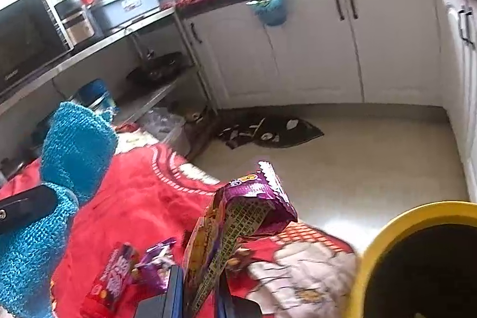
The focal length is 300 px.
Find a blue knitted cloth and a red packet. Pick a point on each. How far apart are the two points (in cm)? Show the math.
Blue knitted cloth: pixel (14, 276), depth ≈ 13.7 cm
Red packet: pixel (101, 303), depth ≈ 26.5 cm
Gap across the image ≈ 5.6 cm
Depth gap = 26.5 - 13.7 = 12.8 cm
Straight-line distance = √(gap across the image² + depth gap²) = √(5.6² + 12.8²) = 14.0 cm
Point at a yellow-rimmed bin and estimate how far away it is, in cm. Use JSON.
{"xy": [439, 243], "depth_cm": 28.1}
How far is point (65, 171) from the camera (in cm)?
18.8
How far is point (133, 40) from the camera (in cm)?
157.7
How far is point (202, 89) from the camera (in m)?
1.62
